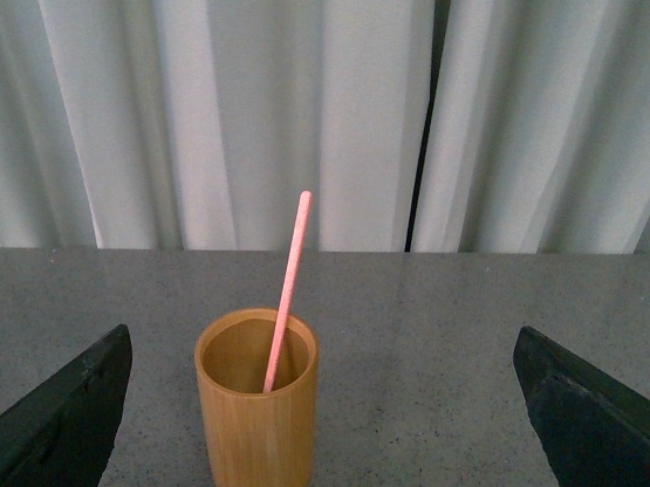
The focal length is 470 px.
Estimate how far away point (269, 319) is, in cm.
33.2
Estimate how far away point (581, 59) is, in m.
0.50
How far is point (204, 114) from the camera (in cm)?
54.9
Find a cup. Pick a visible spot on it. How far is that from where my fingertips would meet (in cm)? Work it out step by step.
Where the fingertips would meet: pixel (312, 338), depth ≈ 10.0 cm
Cup: pixel (258, 433), depth ≈ 28.7 cm
Ahead = object depth − fingertip depth = 28.7 − 10.0 = 18.7 cm
Right of the fingertips ≈ -1.9 cm
Down from the fingertips ≈ 10.1 cm
Straight-line distance = √(ahead² + right² + down²) = √(18.7² + (-1.9)² + 10.1²) = 21.3 cm
